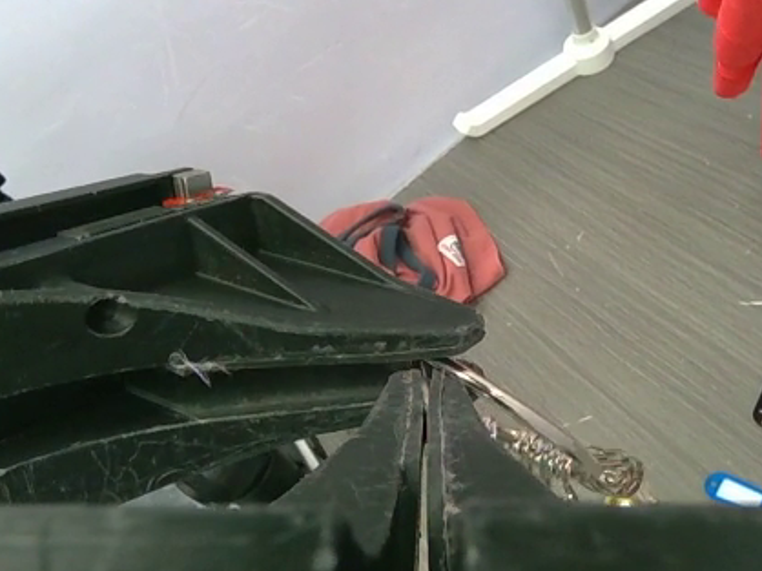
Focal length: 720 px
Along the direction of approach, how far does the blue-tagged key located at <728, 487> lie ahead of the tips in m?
0.150
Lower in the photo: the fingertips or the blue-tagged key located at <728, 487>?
the blue-tagged key located at <728, 487>
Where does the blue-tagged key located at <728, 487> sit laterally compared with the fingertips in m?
right: 0.216
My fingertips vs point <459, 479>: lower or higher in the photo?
higher
